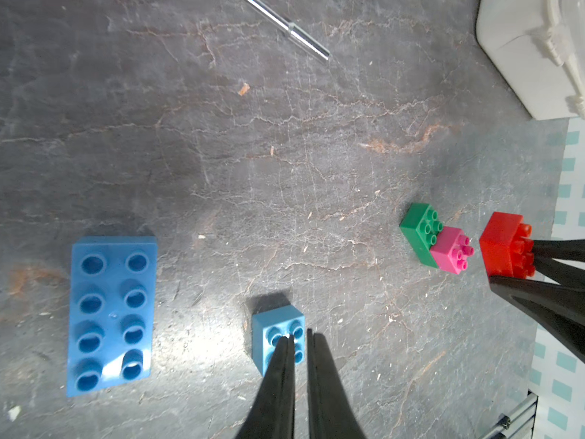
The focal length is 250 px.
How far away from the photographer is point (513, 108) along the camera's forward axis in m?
0.36

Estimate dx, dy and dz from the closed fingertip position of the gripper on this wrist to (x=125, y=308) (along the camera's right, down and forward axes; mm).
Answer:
(-80, -10, 20)

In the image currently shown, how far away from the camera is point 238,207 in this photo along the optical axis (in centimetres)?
15.9

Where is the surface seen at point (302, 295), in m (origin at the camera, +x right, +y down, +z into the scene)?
(0.008, 0.055, 0.191)

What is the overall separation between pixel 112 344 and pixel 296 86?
0.571 feet

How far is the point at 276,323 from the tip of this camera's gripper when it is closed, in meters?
0.07

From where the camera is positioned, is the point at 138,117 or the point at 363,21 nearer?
the point at 138,117

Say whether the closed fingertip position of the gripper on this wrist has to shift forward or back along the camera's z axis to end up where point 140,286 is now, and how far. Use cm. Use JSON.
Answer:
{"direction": "forward", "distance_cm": 2.1}

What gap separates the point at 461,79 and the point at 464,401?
41.8cm

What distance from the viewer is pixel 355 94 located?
0.20m

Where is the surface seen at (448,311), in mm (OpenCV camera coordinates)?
(200, 110, 313)

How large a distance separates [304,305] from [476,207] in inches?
11.22

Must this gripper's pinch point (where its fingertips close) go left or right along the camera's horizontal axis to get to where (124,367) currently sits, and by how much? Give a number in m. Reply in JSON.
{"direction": "left", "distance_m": 0.079}

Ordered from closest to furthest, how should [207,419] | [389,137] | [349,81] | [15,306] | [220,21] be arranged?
[15,306] → [220,21] → [207,419] → [349,81] → [389,137]

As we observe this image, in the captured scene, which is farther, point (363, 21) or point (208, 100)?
point (363, 21)

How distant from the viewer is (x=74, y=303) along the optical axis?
106 millimetres

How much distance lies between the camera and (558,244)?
19.1 centimetres

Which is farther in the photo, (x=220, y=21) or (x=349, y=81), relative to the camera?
(x=349, y=81)

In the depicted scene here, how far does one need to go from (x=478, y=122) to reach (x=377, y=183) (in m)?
0.20

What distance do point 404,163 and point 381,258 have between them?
0.09 metres

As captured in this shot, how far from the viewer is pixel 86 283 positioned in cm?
10.7

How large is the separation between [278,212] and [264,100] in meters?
0.07

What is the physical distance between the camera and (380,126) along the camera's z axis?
218 mm

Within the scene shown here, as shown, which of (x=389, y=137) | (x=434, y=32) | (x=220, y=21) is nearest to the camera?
(x=220, y=21)

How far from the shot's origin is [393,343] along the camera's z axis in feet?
0.85

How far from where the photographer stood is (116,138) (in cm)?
12.4

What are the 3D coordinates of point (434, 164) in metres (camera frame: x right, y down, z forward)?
(0.156, -0.057, 0.266)
